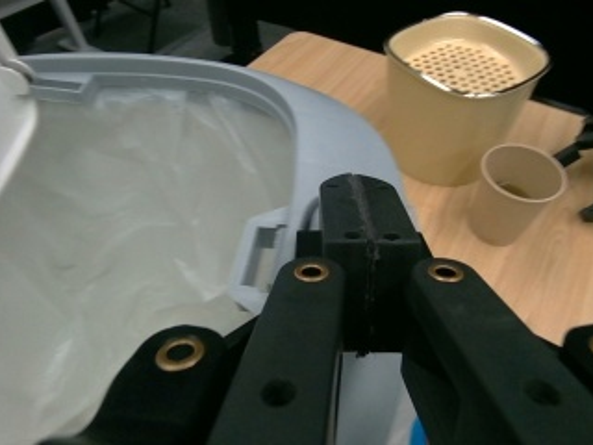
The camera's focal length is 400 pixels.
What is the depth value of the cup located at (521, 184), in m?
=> 0.406 meters
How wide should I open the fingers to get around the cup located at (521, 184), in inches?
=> 2.7 inches
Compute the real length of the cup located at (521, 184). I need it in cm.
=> 9.9 centimeters
